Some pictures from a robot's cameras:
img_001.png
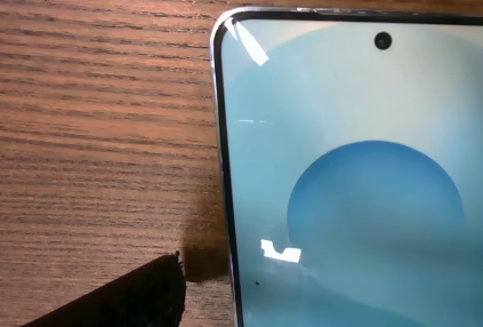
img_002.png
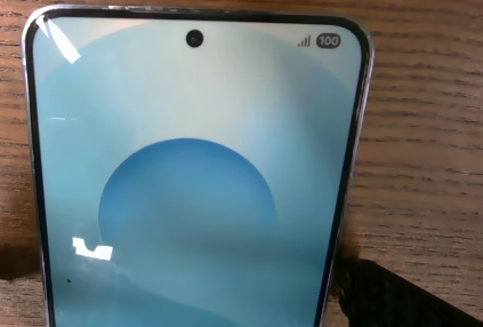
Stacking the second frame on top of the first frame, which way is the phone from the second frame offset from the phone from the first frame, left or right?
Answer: Left.
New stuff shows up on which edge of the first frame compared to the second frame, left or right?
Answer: Left.
